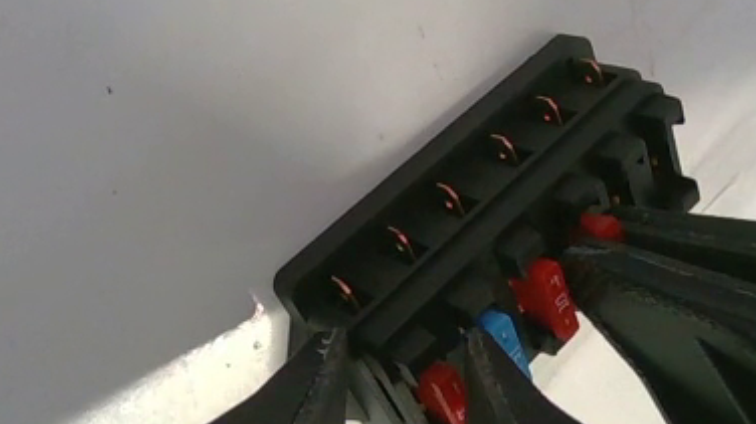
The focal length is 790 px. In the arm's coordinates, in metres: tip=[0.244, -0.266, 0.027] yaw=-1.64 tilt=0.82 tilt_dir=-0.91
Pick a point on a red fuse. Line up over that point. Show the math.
Red fuse: at (545, 300)
Going straight down, the gripper lands at: (371, 339)
Gap right in the image ≈ 0.029 m
Gap up in the image ≈ 0.006 m
Image right, in the arm's axes = (cos(yaw), sin(yaw)) = (cos(-1.64), sin(-1.64)) = (-0.069, -0.998)
Image up, in the arm's axes = (-sin(yaw), cos(yaw)) = (0.998, -0.069)
Move = gap right × image right + gap up × image up = 0.029 × (-0.069, -0.998) + 0.006 × (0.998, -0.069) = (0.004, -0.029) m
New position = tip + move = (0.244, -0.266) + (0.004, -0.029) = (0.248, -0.295) m
Distance to move = √(0.004² + (-0.029)²) = 0.029 m
Lined up to begin with (within 0.02 m)? 0.029 ≥ 0.02, so no
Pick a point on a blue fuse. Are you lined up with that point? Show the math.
Blue fuse: at (495, 322)
Going straight down, the gripper lands at: (371, 339)
Gap right in the image ≈ 0.016 m
Gap up in the image ≈ 0.005 m
Image right, in the arm's axes = (cos(yaw), sin(yaw)) = (cos(-1.64), sin(-1.64)) = (-0.069, -0.998)
Image up, in the arm's axes = (-sin(yaw), cos(yaw)) = (0.998, -0.069)
Move = gap right × image right + gap up × image up = 0.016 × (-0.069, -0.998) + 0.005 × (0.998, -0.069) = (0.004, -0.016) m
New position = tip + move = (0.244, -0.266) + (0.004, -0.016) = (0.248, -0.282) m
Distance to move = √(0.004² + (-0.016)²) = 0.016 m
Lined up (within 0.02 m)? 0.016 < 0.02, so yes
